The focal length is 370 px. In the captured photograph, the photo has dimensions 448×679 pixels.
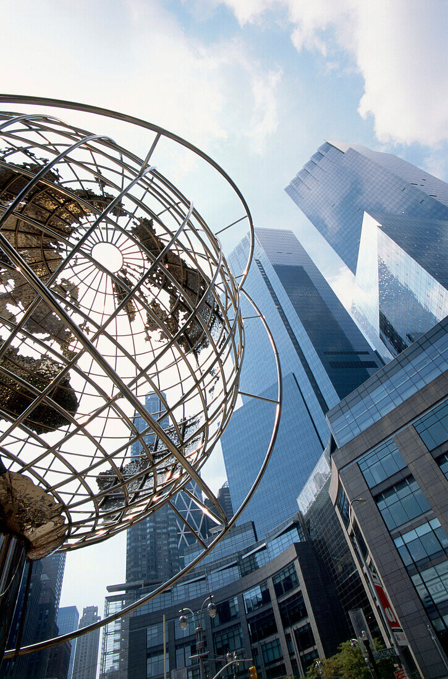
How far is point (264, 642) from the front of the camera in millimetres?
43688

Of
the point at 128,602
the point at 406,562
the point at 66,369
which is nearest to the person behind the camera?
the point at 66,369

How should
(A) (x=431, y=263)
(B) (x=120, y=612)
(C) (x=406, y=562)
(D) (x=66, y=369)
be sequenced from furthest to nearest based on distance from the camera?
(A) (x=431, y=263) → (C) (x=406, y=562) → (B) (x=120, y=612) → (D) (x=66, y=369)

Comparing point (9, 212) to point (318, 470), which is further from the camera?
point (318, 470)

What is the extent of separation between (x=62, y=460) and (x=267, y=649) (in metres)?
53.3

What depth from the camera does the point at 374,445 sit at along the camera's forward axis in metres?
27.5

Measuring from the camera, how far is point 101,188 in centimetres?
550

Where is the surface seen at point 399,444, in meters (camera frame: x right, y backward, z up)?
(12.08, -25.41, -7.25)

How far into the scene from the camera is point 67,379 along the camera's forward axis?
521cm

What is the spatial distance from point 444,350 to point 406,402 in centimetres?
456

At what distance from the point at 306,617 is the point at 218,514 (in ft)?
147

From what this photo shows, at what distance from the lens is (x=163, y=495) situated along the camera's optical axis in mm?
4637

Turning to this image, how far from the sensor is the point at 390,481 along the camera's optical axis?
82.3 feet

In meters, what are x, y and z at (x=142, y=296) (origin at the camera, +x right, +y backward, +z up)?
(-1.27, -5.73, 0.67)

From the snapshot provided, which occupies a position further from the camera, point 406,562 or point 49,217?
point 406,562

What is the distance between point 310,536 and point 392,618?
41996 mm

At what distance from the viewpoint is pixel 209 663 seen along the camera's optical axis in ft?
154

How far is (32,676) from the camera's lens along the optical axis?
67.4 meters

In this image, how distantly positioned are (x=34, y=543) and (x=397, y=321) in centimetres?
7538

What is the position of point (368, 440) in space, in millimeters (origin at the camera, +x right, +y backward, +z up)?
(11021, -28141, -7701)

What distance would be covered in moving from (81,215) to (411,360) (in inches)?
1124

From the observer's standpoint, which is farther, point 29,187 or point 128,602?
point 128,602

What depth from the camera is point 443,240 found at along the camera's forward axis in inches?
2549
